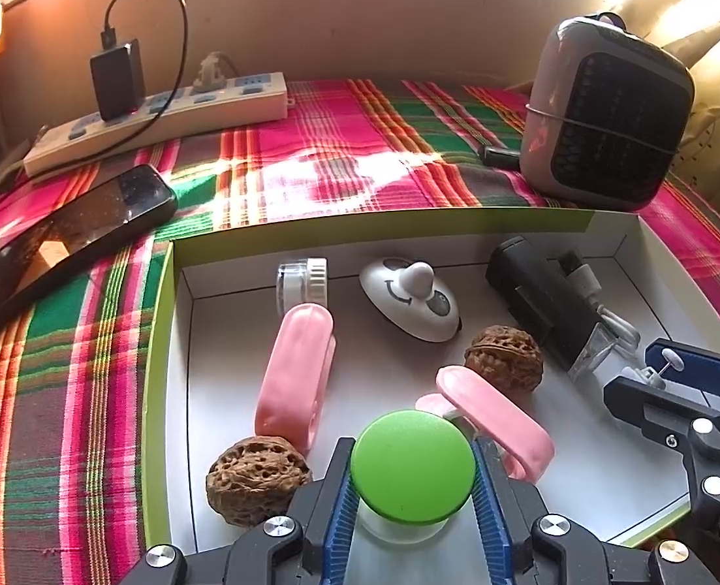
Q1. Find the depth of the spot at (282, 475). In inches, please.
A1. 3.8 inches

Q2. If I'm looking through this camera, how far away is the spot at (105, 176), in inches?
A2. 10.5 inches

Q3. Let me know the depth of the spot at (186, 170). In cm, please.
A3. 25.8 centimeters

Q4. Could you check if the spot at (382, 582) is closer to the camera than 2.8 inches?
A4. no

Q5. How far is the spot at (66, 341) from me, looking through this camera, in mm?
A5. 155 millimeters

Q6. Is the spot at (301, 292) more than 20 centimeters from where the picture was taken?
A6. no

